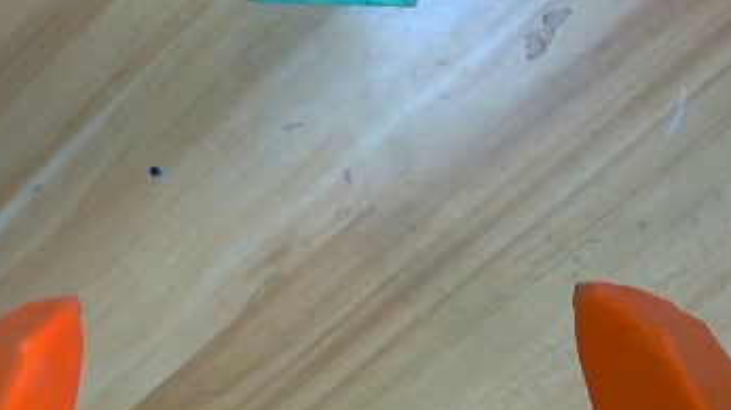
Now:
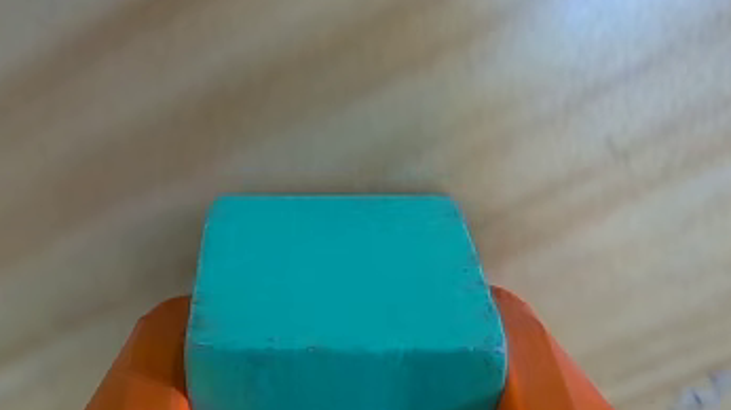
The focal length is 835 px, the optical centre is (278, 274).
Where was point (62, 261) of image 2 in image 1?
[111, 22]
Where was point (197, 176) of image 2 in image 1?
out of view
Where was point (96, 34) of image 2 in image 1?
out of view
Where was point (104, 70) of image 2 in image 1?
out of view
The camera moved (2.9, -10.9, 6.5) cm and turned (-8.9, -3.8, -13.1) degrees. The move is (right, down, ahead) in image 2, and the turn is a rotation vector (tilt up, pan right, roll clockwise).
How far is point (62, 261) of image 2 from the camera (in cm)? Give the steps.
In image 1: (111, 22)
Lens distortion: small
Without the rotation = (111, 22) rotated by (8.9, 3.8, 13.1) degrees = (239, -151)
Parallax in y = -151 - 261 = -412 px
Pixels from centre = -151 - 274 = -425 px
Depth = (focal length * move down - pixels from centre * move ahead) / parallax = (835 * (-10.9) - (-425) * 6.5) / (-412) = (-9101.5 - (-2762.5)) / (-412) = -6339 / (-412) = 15.4 cm
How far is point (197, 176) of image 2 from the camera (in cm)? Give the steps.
In image 1: out of view, so can't triangulate
Depth: about 14.0 cm
